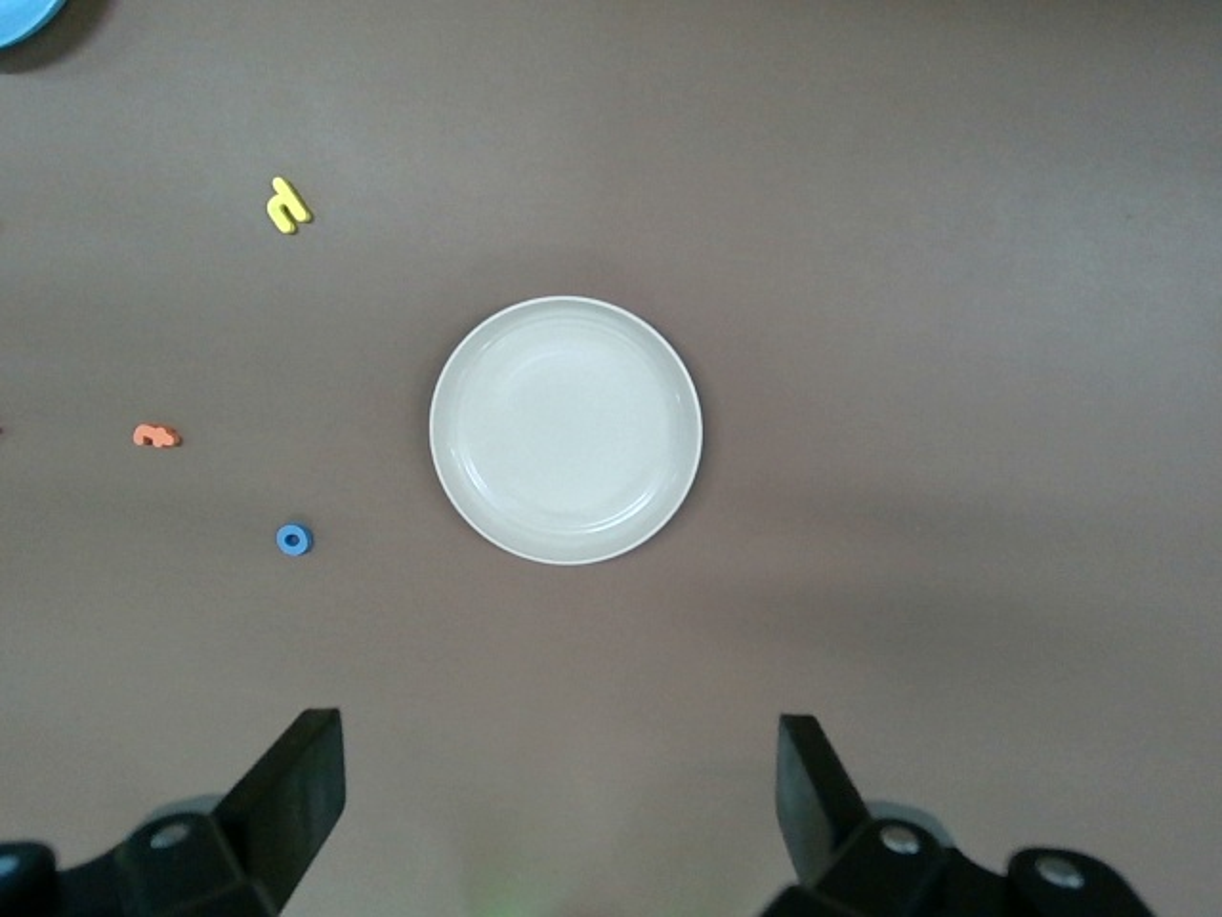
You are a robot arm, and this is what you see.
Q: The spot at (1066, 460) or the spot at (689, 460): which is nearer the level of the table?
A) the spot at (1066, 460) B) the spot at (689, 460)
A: A) the spot at (1066, 460)
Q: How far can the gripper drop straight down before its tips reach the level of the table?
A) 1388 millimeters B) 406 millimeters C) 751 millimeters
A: B) 406 millimeters
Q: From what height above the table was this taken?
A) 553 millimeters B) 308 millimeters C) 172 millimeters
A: A) 553 millimeters
